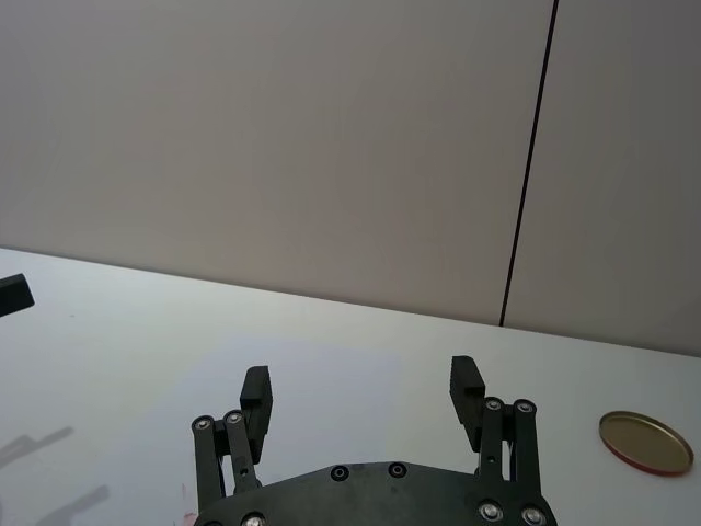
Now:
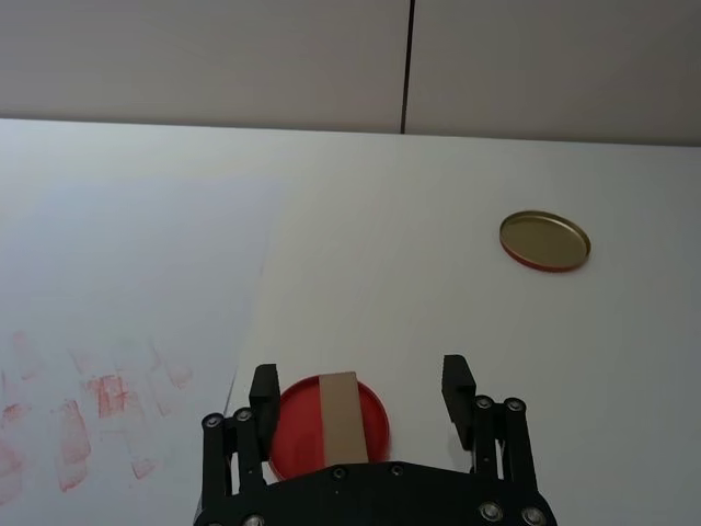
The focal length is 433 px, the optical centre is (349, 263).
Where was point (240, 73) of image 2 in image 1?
[376, 262]
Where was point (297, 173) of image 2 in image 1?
[413, 347]
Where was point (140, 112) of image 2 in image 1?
[290, 279]
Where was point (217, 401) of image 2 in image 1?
out of view
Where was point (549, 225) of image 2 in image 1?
[650, 428]
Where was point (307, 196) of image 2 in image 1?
[422, 367]
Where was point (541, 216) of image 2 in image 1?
[642, 419]
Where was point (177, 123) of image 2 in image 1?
[317, 291]
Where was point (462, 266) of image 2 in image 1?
[564, 453]
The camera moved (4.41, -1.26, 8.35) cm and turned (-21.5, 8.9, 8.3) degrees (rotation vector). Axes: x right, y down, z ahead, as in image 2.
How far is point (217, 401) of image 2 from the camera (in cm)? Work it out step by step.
Match in image 1: out of view, so can't triangulate
Depth by eye ≈ 24.6 cm
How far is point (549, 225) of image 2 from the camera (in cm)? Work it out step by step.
Match in image 1: (650, 428)
Lens distortion: small
Corrected for the turn = (650, 428) rotated by (21.5, -8.9, -8.3) degrees = (555, 218)
Shift in y = 218 − 225 = -7 px, too small to triangulate
Depth by eye ≈ 34.4 cm
